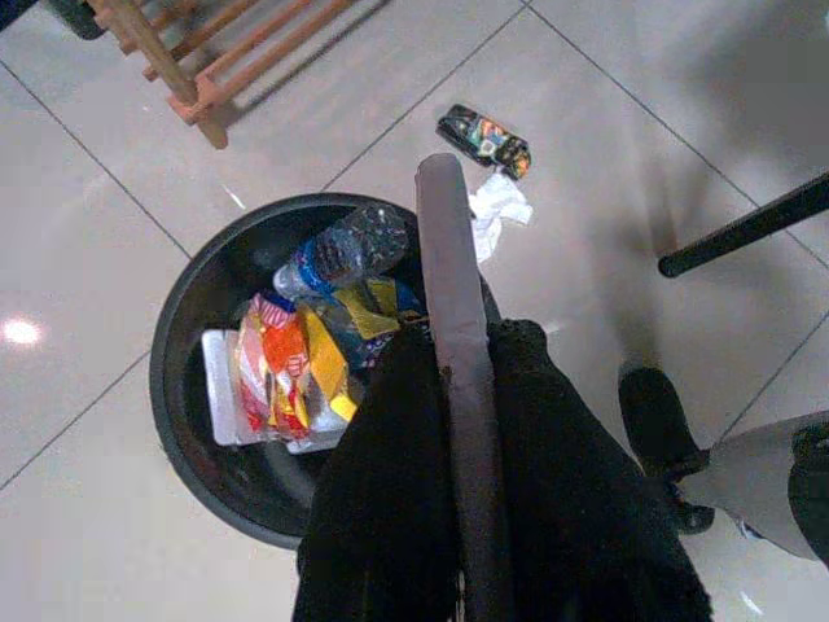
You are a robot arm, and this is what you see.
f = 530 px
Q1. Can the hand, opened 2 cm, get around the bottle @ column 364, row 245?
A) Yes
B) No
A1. B

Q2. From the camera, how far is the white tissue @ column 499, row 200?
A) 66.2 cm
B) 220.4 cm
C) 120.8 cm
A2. A

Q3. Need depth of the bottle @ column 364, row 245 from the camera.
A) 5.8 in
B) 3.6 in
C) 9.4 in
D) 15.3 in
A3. D

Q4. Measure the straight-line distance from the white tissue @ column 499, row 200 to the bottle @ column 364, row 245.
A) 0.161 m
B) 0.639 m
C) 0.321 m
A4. C

